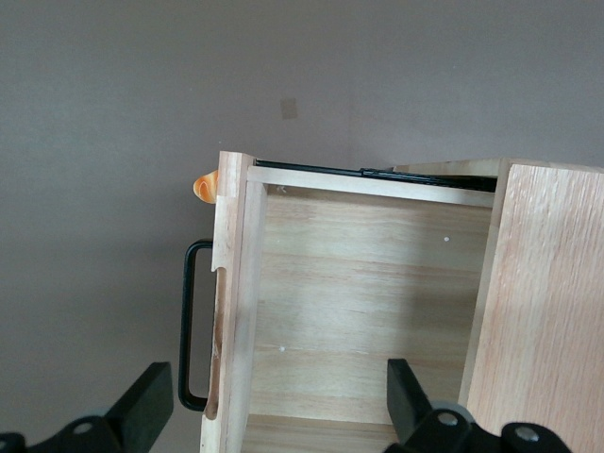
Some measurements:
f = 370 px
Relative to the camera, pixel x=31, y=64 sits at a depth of 54.6 cm.
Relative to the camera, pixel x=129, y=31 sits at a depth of 54.3 cm.
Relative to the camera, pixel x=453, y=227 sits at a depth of 38.4 cm.
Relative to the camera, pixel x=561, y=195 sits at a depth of 26.1 cm.
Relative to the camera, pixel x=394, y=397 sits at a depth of 13.4 cm.
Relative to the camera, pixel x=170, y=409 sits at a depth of 14.5 cm.
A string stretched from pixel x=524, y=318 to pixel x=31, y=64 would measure 71.0 cm.
